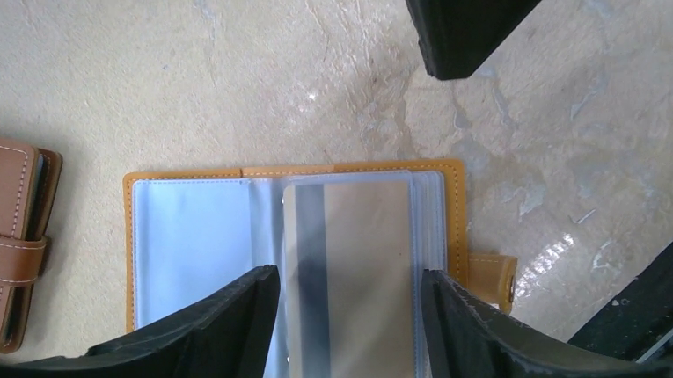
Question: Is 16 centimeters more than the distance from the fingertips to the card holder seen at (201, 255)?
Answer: yep

